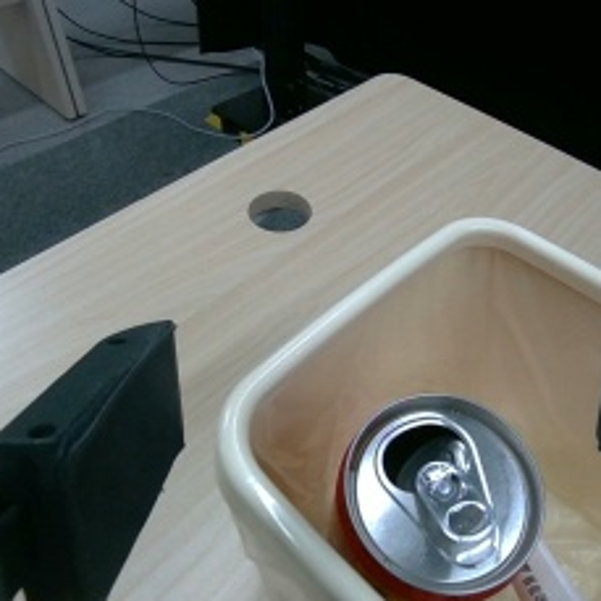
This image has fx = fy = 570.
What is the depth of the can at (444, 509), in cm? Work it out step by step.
Actual size ≈ 5.3 cm
Edge pixels: (363, 429), (510, 575)
Size in pixels = √((510 − 363)² + (575 − 429)²) = 207 px
Distance from the camera = focal length × actual size ÷ size in pixels = 570 × 5.3 ÷ 207 = 14.6 cm
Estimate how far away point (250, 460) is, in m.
0.155
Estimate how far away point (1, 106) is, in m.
1.615
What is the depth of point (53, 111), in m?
1.619
